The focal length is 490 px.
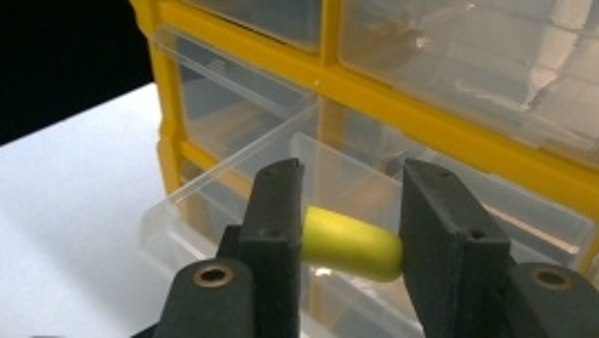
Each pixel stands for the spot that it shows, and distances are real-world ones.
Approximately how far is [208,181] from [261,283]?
106 millimetres

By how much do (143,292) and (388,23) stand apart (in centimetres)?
29.2

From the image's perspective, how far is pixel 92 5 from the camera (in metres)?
1.074

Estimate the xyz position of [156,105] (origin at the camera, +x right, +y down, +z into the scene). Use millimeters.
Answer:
(-174, -78, 598)

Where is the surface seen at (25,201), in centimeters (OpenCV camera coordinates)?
(-25.6, 3.0, 45.6)

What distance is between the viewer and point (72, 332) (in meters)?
0.349

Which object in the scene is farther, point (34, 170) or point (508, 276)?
point (34, 170)

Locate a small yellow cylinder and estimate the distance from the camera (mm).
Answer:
(350, 245), 95 mm

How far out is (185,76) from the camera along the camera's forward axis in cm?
29.5

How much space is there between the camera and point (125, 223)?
17.20 inches

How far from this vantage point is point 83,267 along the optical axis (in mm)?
396

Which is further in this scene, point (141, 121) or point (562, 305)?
point (141, 121)

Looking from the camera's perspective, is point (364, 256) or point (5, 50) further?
point (5, 50)

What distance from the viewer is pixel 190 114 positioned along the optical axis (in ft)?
1.017

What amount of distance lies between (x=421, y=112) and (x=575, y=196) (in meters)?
0.059

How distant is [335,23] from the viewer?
0.195 meters

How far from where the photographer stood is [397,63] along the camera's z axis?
0.186 m

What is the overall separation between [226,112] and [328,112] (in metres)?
0.092
